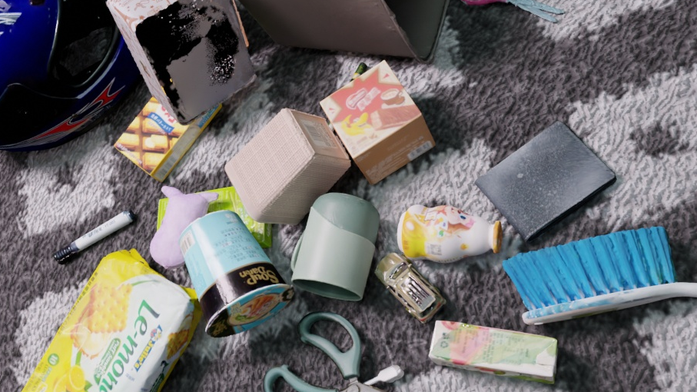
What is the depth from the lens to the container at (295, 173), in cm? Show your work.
Edge pixels: (329, 127), (246, 211)
Physical size across the view: about 13.9 cm
Size in pixels = sqrt((329 - 246)^2 + (211 - 127)^2) = 118 px
Focal length: about 710 px
Distance = focal length * physical size / size in pixels = 710 * 13.9 / 118 = 83.6 cm
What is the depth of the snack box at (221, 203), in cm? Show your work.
Edge pixels: (158, 204), (271, 225)
Physical size across the view: about 14.8 cm
Size in pixels = sqrt((271 - 158)^2 + (225 - 204)^2) = 115 px
Distance = focal length * physical size / size in pixels = 710 * 14.8 / 115 = 91.4 cm
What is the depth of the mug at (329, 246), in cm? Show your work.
Edge pixels: (350, 194), (321, 296)
Physical size across the view: about 12.1 cm
Size in pixels = sqrt((350 - 321)^2 + (296 - 194)^2) = 106 px
Distance = focal length * physical size / size in pixels = 710 * 12.1 / 106 = 81.0 cm
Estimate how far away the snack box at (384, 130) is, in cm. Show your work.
Edge pixels: (354, 77), (409, 162)
Physical size across the view: about 12.1 cm
Size in pixels = sqrt((409 - 354)^2 + (162 - 77)^2) = 101 px
Distance = focal length * physical size / size in pixels = 710 * 12.1 / 101 = 85.1 cm
